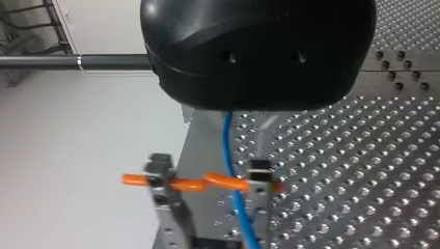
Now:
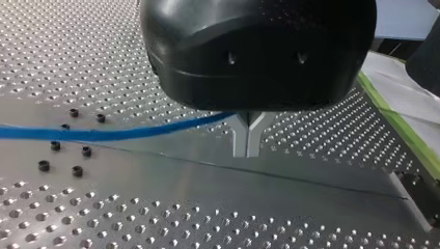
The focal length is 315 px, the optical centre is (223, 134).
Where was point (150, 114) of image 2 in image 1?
[433, 46]
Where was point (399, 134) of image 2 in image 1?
out of view
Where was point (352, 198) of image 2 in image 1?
out of view
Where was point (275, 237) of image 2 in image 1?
out of view
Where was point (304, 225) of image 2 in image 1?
out of view
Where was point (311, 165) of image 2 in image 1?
out of view
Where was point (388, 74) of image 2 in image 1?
out of view
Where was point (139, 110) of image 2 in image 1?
[421, 45]
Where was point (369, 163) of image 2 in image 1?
out of view
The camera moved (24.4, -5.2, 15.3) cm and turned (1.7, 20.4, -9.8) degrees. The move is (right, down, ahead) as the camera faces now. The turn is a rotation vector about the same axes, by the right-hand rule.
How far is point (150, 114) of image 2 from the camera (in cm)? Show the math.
Match in image 1: (433, 46)
Lens distortion: small
Corrected for the turn = (433, 46) rotated by (-1.7, -20.4, 9.8) degrees = (306, 91)
Disparity in x = 306 - 150 = 156 px
Pixels from centre = 306 - 223 = 83 px
Depth = (focal length · move right - pixels from centre · move ahead) / disparity = (315 · 24.4 - 83 · 15.3) / 156 = (7686 - 1269.9) / 156 = 6416.1 / 156 = 41.1 cm
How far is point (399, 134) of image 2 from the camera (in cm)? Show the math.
Match in image 1: out of view, so can't triangulate
Depth ≈ 58.6 cm
